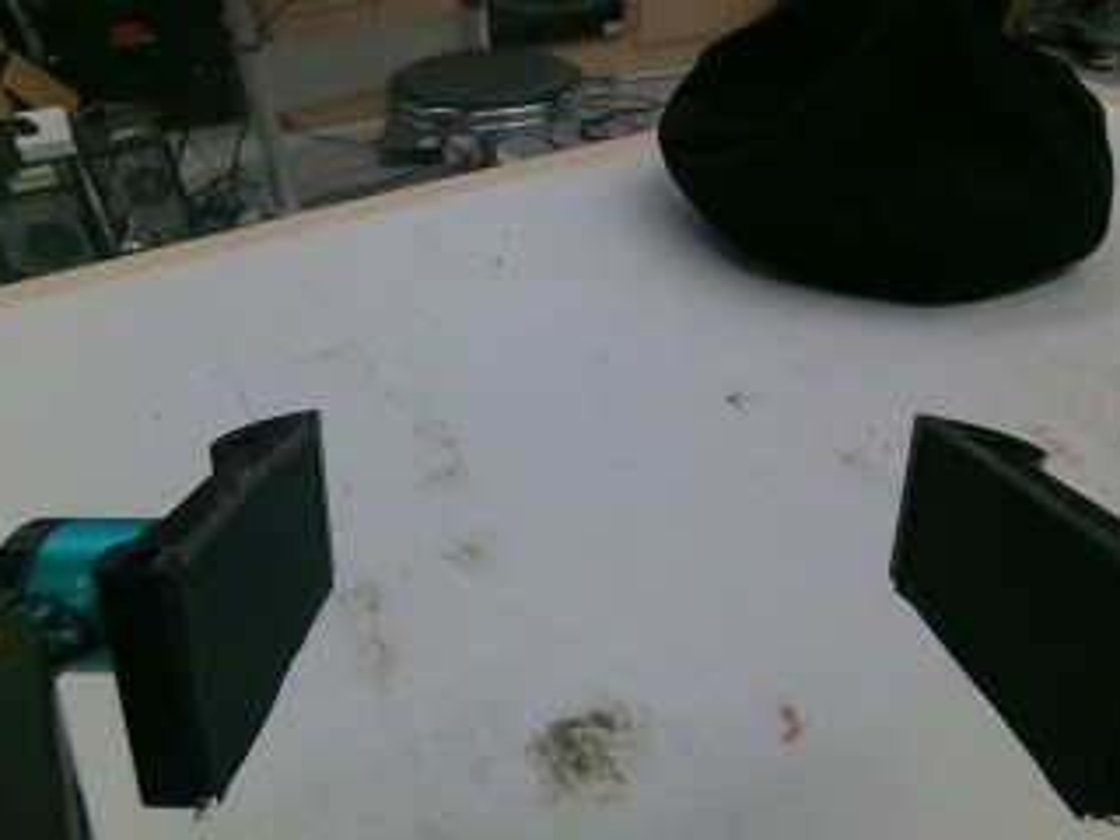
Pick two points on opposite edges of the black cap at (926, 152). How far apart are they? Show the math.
Real size ≈ 21.8 cm
Edge pixels: (663, 152), (1111, 152)
Size in the image = 1111 − 663 = 448 px
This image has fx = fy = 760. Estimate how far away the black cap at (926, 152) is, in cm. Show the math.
Depth = focal length × real size ÷ size in the image = 760 × 21.8 ÷ 448 = 37.0 cm
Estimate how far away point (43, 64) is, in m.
2.310
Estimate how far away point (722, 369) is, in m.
0.327
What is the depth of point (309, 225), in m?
0.469
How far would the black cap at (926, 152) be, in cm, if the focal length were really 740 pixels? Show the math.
Depth = focal length × real size ÷ size in the image = 740 × 21.8 ÷ 448 = 36.0 cm
